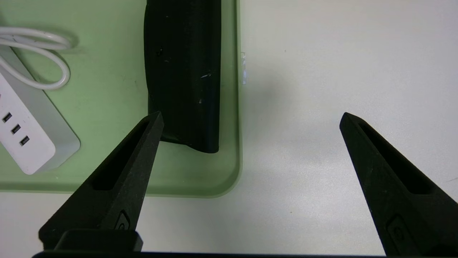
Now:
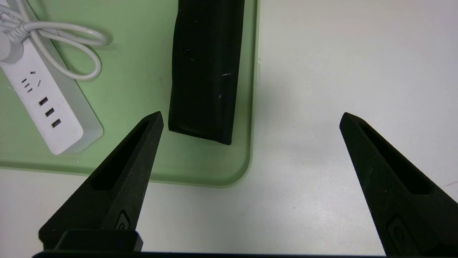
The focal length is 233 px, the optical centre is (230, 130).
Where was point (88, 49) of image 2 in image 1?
[52, 54]
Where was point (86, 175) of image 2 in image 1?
[67, 192]
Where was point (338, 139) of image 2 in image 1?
[335, 137]
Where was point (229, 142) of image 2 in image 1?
[215, 150]
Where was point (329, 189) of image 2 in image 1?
[327, 191]
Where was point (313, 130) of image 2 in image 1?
[307, 129]
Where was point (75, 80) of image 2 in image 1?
[42, 90]
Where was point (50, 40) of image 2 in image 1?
[8, 47]
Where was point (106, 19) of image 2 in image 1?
[69, 19]
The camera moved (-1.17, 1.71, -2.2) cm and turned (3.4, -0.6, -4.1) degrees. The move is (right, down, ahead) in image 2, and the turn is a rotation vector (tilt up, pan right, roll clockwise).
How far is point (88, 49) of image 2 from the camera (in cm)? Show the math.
In image 1: (52, 54)
Lens distortion: small
Without the rotation = (52, 54) rotated by (-3.4, 0.6, 4.1) degrees = (64, 58)
Parallax in x = 64 - 88 = -24 px
Pixels from centre = 64 - 230 = -166 px
Depth = (focal length × move right - pixels from centre × move ahead) / parallax = (233 × (-1.17) - (-166) × (-2.2)) / (-24) = (-272.61 - 365.2) / (-24) = -637.81 / (-24) = 26.6 cm
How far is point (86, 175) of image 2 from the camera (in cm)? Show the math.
In image 1: (67, 192)
Lens distortion: small
Without the rotation = (67, 192) rotated by (-3.4, 0.6, 4.1) degrees = (63, 195)
Parallax in x = 63 - 86 = -23 px
Pixels from centre = 63 - 230 = -167 px
Depth = (focal length × move right - pixels from centre × move ahead) / parallax = (233 × (-1.17) - (-167) × (-2.2)) / (-23) = (-272.61 - 367.4) / (-23) = -640.01 / (-23) = 27.8 cm
